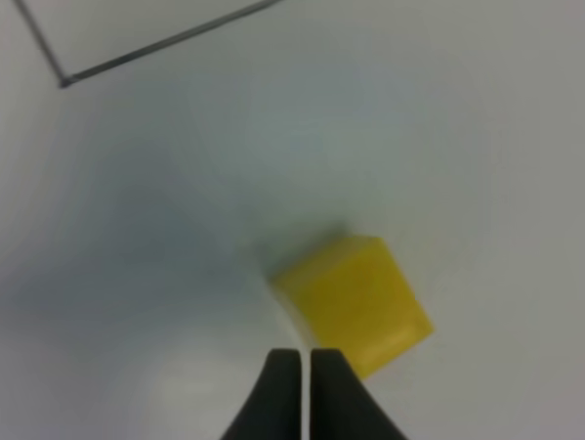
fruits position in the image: No fruits in this image
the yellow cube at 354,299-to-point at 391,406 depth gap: 0.055m
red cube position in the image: Not in view
